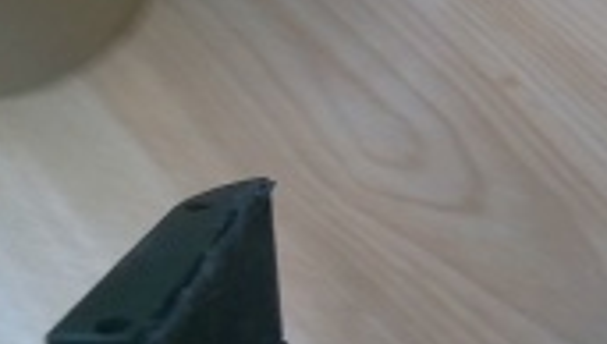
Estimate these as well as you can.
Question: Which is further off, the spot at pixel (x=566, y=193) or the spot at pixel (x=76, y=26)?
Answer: The spot at pixel (x=76, y=26) is further.

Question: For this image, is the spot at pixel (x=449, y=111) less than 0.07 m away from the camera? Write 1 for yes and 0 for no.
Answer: 0

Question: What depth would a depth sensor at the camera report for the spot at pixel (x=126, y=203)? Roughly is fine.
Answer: The camera is 0.15 m from the spot at pixel (x=126, y=203).

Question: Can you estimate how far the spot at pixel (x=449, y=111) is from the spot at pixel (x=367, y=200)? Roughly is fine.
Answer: Approximately 0.02 m.

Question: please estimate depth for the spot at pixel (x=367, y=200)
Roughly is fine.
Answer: Approximately 0.14 m.

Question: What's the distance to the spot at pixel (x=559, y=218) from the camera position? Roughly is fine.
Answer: Maybe 0.13 m.

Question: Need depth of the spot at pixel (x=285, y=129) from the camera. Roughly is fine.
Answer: Somewhere near 0.15 m.

